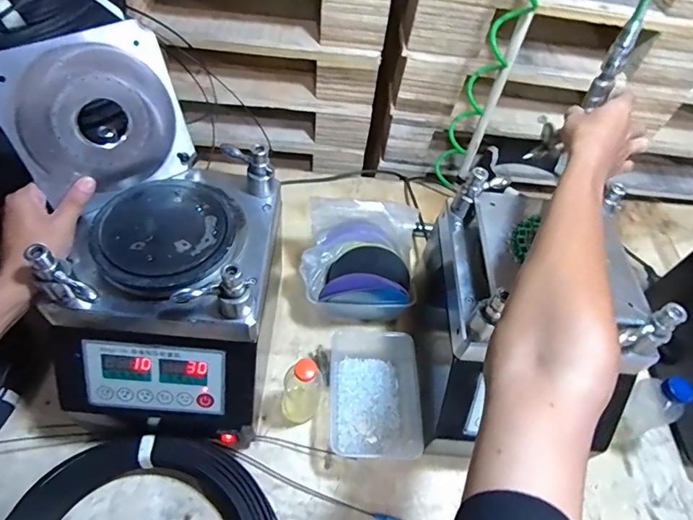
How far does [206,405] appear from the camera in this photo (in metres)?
0.51

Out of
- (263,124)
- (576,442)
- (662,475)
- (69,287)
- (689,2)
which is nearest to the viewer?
(576,442)

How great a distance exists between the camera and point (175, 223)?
1.562 ft

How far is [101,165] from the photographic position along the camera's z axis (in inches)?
19.78

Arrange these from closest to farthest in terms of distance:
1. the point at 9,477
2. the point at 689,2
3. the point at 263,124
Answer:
the point at 9,477, the point at 689,2, the point at 263,124

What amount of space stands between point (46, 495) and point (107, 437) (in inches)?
3.36

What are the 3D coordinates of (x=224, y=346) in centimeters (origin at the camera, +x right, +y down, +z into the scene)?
(-13.4, 9.4, 48.1)

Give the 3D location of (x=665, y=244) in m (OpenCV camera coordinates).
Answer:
(0.658, -0.032, 0.910)

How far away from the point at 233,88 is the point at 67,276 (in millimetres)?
666

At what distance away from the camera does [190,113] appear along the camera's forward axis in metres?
0.97

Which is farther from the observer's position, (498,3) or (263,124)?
(263,124)

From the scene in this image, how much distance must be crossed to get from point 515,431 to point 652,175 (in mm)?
1130

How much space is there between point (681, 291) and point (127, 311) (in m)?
0.79

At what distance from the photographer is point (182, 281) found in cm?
43.9

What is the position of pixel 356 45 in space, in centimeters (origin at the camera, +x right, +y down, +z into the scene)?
(2.0, -40.9, 84.0)

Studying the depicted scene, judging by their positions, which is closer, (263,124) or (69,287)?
(69,287)

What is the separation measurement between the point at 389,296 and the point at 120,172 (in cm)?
40.1

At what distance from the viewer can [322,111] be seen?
0.97 m

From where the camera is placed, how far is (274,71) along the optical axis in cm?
95.5

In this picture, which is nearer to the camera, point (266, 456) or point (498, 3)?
point (266, 456)

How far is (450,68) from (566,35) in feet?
0.83

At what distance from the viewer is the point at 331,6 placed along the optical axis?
0.78 meters

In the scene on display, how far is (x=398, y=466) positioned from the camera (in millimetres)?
599
